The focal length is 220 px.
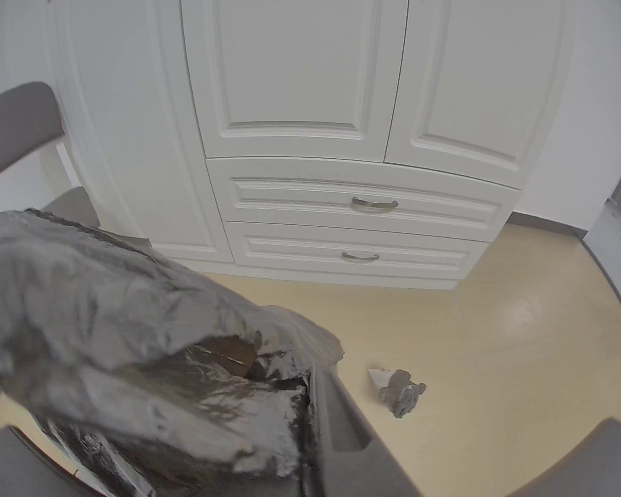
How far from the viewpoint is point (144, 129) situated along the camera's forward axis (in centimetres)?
39.5

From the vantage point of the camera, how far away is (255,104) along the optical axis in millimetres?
372

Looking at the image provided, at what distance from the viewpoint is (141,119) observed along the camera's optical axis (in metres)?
0.377

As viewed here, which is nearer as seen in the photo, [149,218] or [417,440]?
[417,440]

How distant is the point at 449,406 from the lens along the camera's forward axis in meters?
0.457

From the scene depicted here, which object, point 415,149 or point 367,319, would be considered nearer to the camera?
point 415,149

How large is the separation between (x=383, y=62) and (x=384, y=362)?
70.6cm

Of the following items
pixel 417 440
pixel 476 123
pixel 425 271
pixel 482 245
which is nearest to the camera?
pixel 476 123

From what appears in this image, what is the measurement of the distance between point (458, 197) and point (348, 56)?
0.395m

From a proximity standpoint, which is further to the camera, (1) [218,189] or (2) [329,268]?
(2) [329,268]

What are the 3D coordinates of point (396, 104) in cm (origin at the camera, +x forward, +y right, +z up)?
(35.3, 16.3, 27.2)

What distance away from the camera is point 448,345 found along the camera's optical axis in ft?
1.940

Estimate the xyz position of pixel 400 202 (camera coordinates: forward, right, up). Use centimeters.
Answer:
(49.6, 21.6, 11.1)

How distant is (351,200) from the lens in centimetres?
50.9

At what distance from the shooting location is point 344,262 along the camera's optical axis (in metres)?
0.666

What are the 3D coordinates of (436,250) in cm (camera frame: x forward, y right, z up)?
(59.7, 37.6, -0.4)

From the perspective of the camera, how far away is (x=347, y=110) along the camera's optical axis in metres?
0.373

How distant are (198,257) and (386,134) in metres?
0.676

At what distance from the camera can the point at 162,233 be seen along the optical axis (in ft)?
2.081

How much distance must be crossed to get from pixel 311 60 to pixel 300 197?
292 millimetres

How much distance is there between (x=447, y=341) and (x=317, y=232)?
541mm

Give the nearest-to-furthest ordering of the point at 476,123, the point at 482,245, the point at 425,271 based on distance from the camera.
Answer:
the point at 476,123, the point at 482,245, the point at 425,271

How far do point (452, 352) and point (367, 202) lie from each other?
1.762 ft
